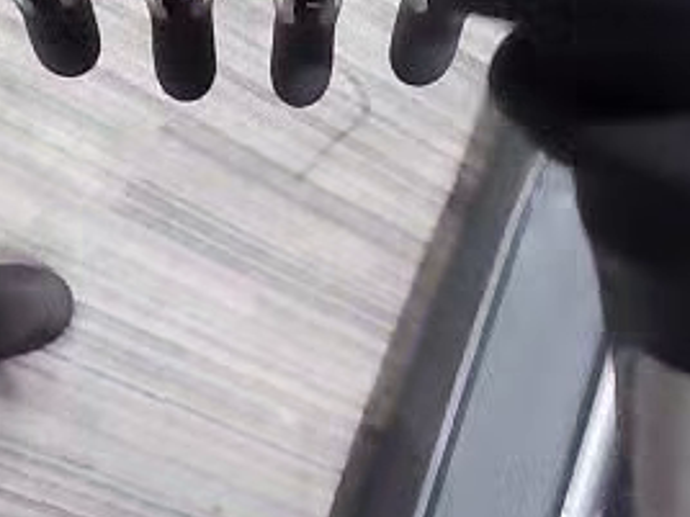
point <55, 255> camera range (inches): 22
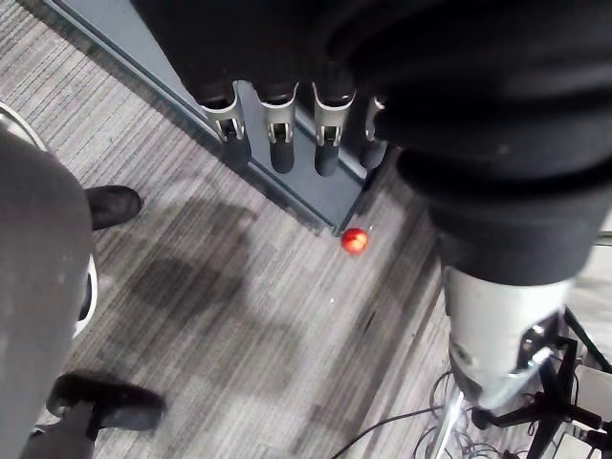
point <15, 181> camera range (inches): 4
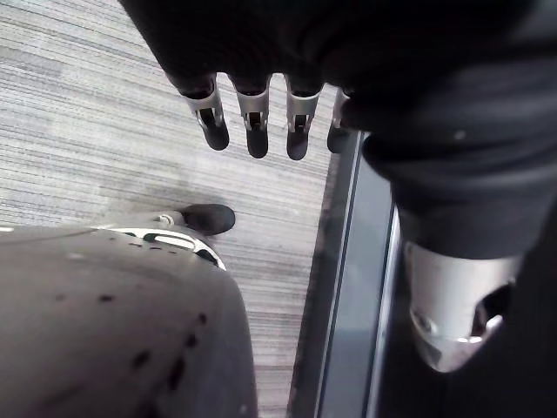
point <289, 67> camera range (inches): 3
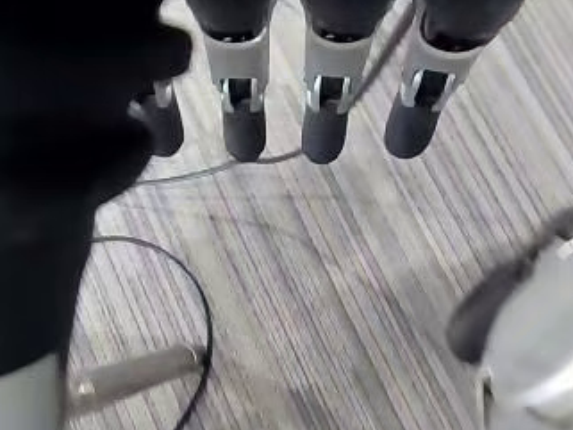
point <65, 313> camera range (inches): 3
